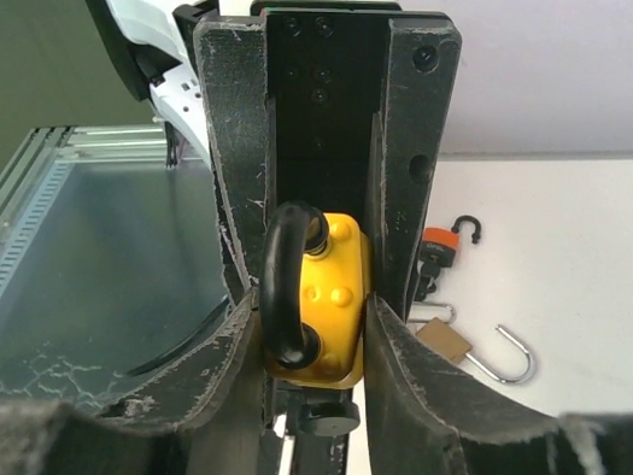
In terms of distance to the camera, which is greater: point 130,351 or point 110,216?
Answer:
point 110,216
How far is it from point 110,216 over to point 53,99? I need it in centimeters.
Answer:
52.5 centimetres
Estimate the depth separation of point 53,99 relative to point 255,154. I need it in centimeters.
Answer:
94.7 centimetres
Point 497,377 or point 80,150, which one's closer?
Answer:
point 497,377
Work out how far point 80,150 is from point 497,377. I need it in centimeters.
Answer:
70.4 centimetres
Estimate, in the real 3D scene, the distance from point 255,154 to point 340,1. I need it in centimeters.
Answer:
5.7 centimetres
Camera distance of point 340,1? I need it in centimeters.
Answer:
16.5 centimetres
